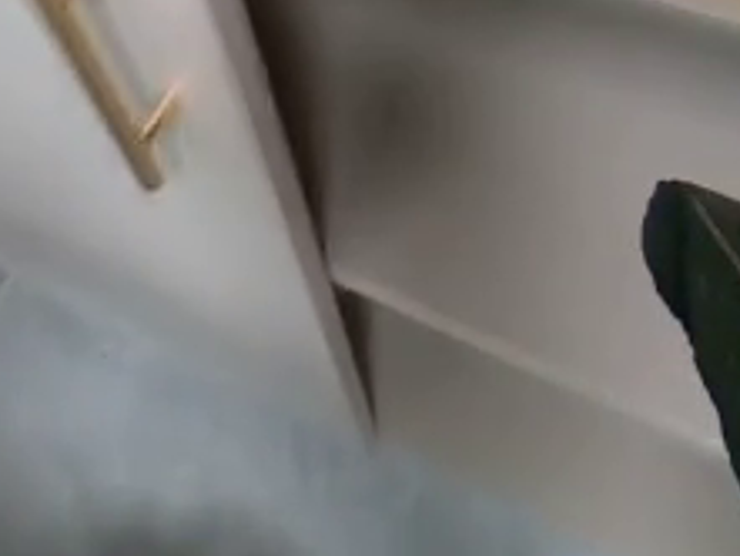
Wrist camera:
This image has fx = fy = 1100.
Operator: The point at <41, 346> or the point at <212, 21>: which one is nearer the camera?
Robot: the point at <212, 21>
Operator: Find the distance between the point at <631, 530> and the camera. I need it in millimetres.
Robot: about 783 mm
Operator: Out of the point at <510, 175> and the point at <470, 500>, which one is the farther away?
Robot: the point at <470, 500>
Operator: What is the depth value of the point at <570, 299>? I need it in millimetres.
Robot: about 562 mm
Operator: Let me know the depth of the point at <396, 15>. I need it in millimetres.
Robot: about 626 mm
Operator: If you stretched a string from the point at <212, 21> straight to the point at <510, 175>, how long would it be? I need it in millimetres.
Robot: about 282 mm
